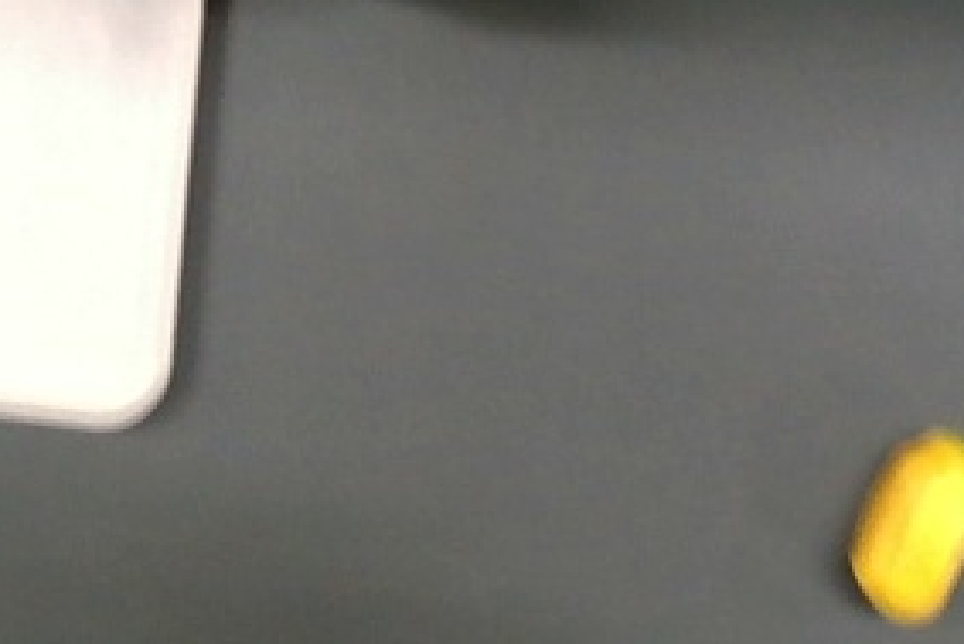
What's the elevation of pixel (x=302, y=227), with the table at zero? 0.0 cm
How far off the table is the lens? 59.5 cm
